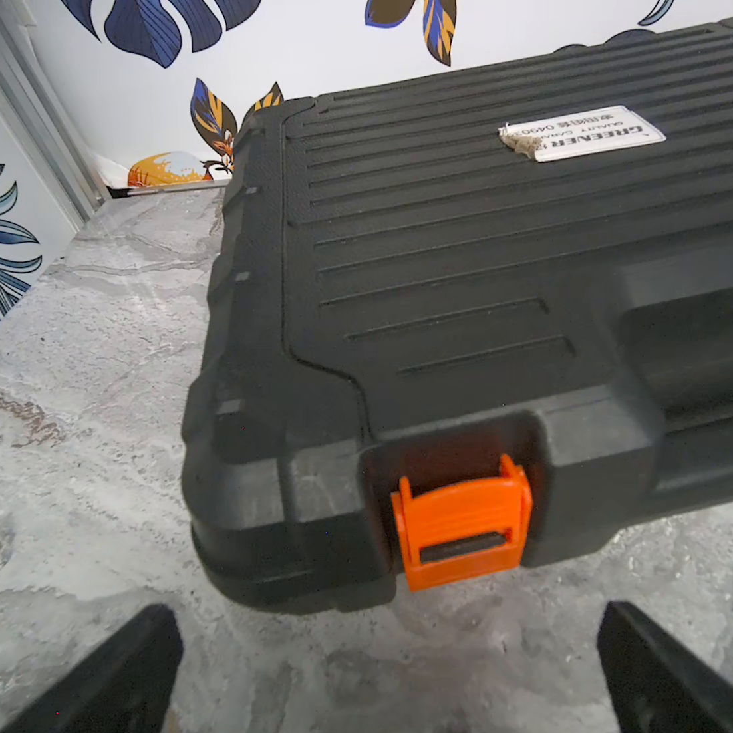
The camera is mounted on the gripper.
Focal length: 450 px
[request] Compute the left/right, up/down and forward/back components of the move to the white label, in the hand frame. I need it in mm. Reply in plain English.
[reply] Looks like 100 millimeters to the right, 91 millimeters up and 169 millimeters forward.
